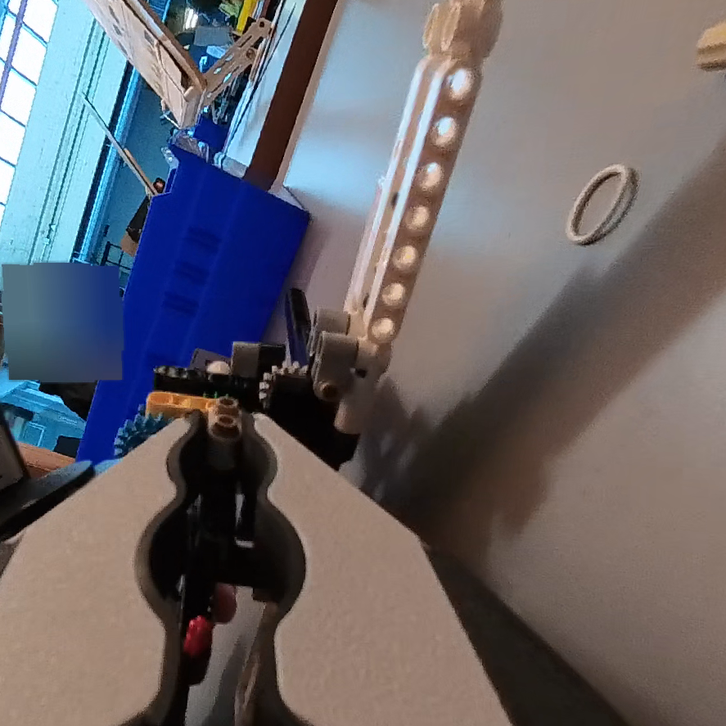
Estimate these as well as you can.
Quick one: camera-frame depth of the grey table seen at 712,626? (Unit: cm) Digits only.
9.6

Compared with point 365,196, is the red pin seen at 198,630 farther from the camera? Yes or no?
no

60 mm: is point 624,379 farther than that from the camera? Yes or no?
yes

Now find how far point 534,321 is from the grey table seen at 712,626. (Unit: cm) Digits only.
8.5

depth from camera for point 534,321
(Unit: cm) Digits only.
16.9

